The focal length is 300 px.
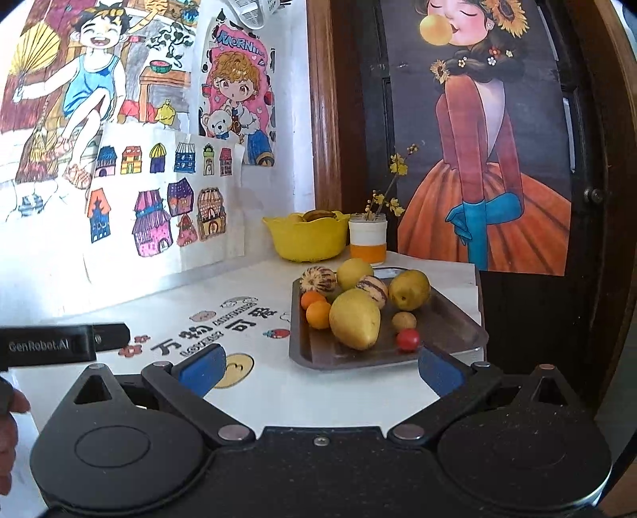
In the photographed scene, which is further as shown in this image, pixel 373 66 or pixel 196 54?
pixel 373 66

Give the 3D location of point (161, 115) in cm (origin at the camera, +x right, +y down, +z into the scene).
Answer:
(-27.8, -27.5, 40.2)

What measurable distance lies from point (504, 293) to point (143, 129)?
40.37 inches

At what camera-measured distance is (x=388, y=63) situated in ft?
2.519

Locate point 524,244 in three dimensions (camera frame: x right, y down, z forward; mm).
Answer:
(620, -93, 760)

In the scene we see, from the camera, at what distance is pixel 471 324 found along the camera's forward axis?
0.945ft

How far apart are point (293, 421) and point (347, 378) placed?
66mm

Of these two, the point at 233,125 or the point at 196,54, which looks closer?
the point at 196,54

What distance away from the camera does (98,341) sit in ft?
0.393

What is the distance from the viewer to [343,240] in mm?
655

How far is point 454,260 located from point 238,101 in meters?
0.754

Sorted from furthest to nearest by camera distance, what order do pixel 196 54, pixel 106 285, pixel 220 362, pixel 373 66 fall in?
pixel 373 66, pixel 196 54, pixel 106 285, pixel 220 362

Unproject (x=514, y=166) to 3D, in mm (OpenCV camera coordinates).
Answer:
(575, -324, 710)

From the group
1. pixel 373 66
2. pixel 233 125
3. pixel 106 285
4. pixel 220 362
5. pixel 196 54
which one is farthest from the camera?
pixel 373 66

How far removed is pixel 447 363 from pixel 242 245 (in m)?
0.589

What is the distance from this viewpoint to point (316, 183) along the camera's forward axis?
0.760 meters

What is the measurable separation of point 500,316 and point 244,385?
2.933 ft

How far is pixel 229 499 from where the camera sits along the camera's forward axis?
0.037 metres

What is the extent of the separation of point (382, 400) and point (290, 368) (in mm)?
91

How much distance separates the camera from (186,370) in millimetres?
91

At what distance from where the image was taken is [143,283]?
42.3cm

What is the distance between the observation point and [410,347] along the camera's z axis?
0.270 m
